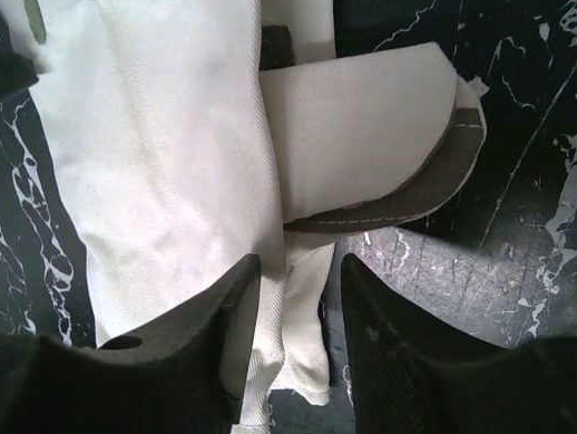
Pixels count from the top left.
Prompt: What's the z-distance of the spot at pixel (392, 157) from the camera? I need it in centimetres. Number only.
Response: 13.3

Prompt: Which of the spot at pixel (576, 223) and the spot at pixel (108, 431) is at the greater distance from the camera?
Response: spot at pixel (576, 223)

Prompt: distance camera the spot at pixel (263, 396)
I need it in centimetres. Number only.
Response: 17.3

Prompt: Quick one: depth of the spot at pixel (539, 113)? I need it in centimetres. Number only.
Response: 12.8

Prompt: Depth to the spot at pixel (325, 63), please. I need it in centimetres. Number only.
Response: 12.6

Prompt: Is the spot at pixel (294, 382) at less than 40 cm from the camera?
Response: Yep.

